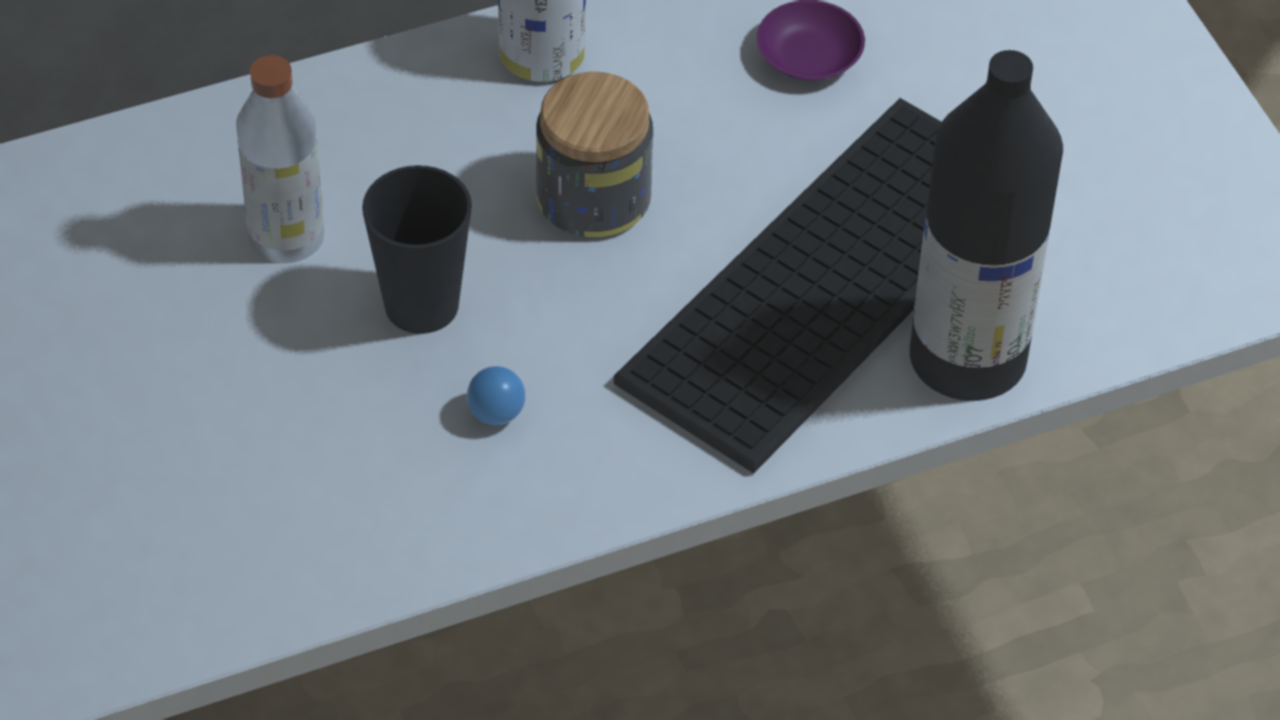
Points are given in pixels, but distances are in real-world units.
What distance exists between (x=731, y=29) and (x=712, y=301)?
0.30 meters

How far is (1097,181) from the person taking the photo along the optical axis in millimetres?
2685

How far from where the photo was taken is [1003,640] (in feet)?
10.37

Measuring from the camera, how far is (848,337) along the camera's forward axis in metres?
2.56

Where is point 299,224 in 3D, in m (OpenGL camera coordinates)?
(-0.254, 0.101, -2.589)

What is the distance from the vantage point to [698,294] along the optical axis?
2.59m

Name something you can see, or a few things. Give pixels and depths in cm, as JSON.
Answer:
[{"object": "bowl", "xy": [810, 39], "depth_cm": 276.7}, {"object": "cup", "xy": [418, 244], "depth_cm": 258.5}]

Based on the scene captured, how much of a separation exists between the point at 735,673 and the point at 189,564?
810 millimetres

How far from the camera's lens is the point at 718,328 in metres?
2.56

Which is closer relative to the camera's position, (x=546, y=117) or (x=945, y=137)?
(x=945, y=137)

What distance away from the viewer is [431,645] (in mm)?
3147

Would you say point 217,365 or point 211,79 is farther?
point 211,79

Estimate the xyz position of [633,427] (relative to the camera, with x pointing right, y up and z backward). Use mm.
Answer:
(-5, -49, -2528)

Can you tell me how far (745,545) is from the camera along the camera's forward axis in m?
3.22

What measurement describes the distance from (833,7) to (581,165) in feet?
1.01

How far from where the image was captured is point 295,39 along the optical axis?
2.96m

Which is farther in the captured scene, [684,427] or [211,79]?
[211,79]

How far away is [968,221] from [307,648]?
1.785 ft
